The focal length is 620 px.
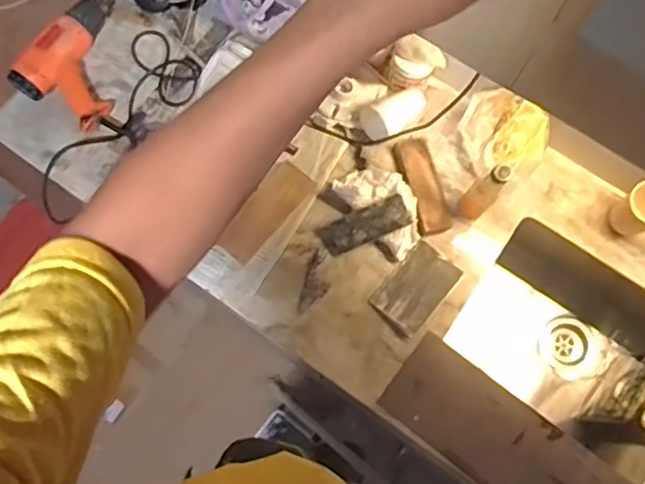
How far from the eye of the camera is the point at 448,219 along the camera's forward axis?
110.9 cm

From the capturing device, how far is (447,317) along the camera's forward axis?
1087mm

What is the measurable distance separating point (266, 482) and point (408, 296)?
569 mm

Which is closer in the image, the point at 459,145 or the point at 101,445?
the point at 459,145

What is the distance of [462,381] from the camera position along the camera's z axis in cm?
105.0

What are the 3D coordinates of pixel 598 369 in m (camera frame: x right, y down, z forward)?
(0.572, 0.266, 1.299)

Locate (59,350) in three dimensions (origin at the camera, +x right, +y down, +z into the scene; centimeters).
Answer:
(-12.7, 5.3, 29.6)

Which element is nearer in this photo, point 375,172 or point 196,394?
point 375,172

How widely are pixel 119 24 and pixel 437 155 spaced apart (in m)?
0.660

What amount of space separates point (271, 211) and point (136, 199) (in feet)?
2.412

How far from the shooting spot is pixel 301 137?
1158 millimetres

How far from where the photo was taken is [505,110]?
1089 millimetres

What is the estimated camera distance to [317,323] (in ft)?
3.527

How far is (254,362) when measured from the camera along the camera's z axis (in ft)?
5.989

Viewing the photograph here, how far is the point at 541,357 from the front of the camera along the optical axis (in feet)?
4.470

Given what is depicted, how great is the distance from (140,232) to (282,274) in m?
0.732

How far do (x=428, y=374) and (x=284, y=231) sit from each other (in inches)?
13.82

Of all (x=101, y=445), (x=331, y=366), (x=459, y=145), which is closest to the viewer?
(x=331, y=366)

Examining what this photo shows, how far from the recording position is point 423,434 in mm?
1036

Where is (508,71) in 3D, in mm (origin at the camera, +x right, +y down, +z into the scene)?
(158, -145, 529)

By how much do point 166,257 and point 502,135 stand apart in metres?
0.855

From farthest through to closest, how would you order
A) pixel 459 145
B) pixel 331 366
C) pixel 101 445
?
pixel 101 445
pixel 459 145
pixel 331 366
